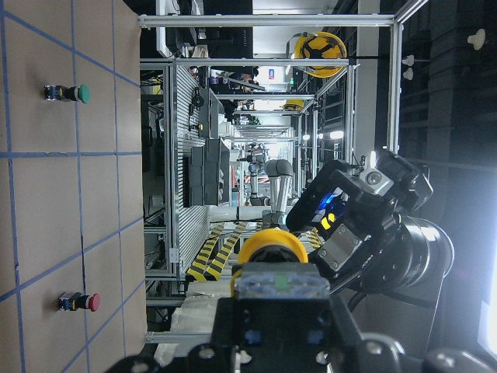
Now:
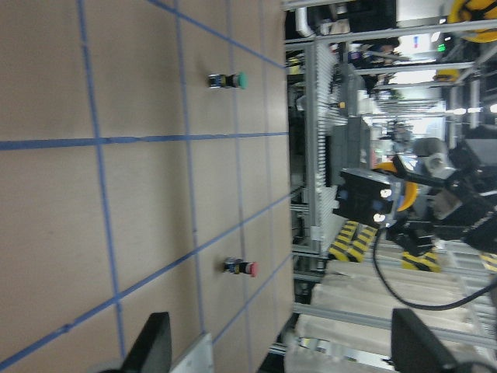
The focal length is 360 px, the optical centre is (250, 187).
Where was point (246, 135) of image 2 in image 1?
[91, 154]
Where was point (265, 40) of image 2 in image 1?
[116, 55]
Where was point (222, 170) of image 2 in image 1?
[58, 193]
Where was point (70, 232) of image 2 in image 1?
out of view
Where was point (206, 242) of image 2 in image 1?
[33, 277]
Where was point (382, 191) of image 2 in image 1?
moved
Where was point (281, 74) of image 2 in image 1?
[135, 92]
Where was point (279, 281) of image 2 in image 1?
[129, 311]
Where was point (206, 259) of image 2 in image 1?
[32, 297]
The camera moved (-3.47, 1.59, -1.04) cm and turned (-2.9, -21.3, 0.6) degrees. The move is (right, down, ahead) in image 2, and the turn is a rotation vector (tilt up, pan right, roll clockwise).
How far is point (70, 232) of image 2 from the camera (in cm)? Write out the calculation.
Same point in image 1: out of view, so can't triangulate
Depth by eye ≈ 48.0 cm
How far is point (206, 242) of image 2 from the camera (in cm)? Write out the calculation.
Same point in image 1: (33, 277)
Lens distortion: small
With the camera's turn undone = (33, 277) rotated by (2.9, 21.3, -0.6) degrees = (190, 249)
Shift in x = 190 − 206 = -16 px
Pixels from centre = 190 − 250 = -60 px
Depth = (focal length × move right − pixels from centre × move ahead) ÷ shift = (360 × (-3.47) − (-60) × (-1.04)) ÷ (-16) = (-1249.2 − 62.4) ÷ (-16) = -1311.6 ÷ (-16) = 82.0 cm
